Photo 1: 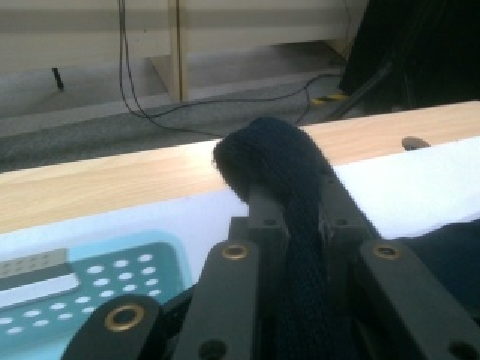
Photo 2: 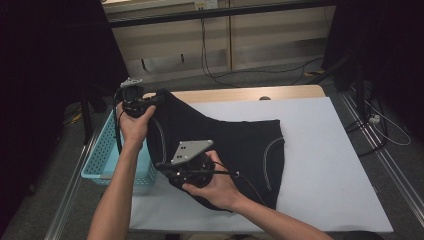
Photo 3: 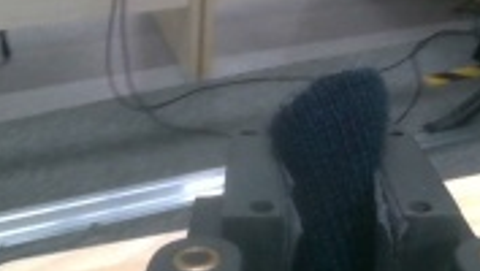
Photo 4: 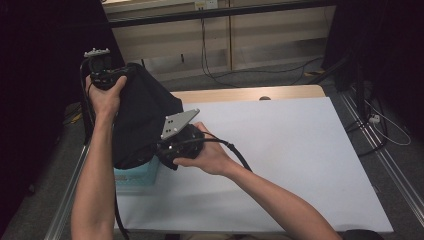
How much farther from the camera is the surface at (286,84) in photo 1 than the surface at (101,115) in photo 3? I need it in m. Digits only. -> 0.27
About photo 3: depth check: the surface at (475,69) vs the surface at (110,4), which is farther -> surface at (475,69)
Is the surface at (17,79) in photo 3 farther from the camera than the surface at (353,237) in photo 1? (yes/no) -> Yes
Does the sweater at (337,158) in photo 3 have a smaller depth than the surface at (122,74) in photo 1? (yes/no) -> Yes
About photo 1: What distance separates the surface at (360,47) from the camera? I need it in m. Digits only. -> 1.42
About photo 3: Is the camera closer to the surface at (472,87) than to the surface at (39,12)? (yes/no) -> No
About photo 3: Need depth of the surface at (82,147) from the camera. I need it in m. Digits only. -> 1.43
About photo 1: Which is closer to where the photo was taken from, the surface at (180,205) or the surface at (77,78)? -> surface at (180,205)
